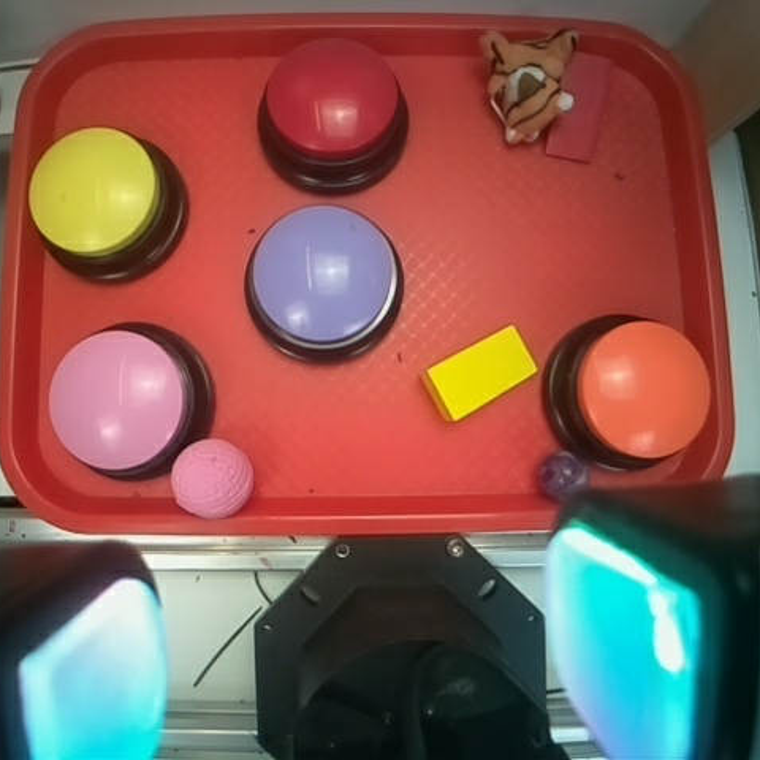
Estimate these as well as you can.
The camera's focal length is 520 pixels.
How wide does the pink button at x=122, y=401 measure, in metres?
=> approx. 0.070 metres
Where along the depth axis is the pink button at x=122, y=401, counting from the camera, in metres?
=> approx. 0.251 metres
